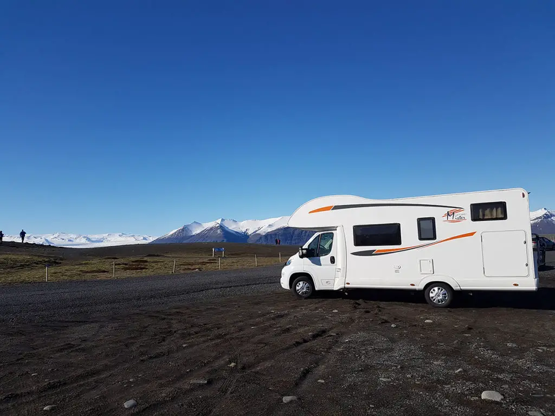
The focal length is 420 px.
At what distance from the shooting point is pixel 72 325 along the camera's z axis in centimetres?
1067

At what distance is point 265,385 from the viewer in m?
5.78

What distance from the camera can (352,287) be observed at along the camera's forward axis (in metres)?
13.1

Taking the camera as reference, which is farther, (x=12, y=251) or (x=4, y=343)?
(x=12, y=251)

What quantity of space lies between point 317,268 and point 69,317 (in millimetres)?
7596

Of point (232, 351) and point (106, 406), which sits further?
point (232, 351)

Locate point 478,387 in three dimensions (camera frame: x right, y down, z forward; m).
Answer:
(2.67, 2.38, 5.51)

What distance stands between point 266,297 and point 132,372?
8949 millimetres

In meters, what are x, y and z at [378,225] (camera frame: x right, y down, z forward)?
(3.10, 0.53, 12.78)

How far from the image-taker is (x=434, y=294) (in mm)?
11984

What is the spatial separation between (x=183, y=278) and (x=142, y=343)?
1748 centimetres

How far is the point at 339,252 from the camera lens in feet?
43.7

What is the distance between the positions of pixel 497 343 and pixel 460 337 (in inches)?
27.1

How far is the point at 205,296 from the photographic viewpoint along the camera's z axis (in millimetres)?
16062

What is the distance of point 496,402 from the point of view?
16.3 ft

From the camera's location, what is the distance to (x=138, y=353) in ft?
25.0

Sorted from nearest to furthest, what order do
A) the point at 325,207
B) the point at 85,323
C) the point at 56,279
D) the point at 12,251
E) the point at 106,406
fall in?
the point at 106,406
the point at 85,323
the point at 325,207
the point at 56,279
the point at 12,251

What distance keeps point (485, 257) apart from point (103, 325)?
402 inches

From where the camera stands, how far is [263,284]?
19953 millimetres

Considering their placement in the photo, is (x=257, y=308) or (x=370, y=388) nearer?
(x=370, y=388)

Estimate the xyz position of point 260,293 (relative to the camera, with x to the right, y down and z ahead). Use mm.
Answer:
(-657, 3393, 16500)

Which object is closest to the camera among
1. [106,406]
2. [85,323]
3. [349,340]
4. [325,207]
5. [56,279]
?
[106,406]

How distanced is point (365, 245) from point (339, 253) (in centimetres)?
88
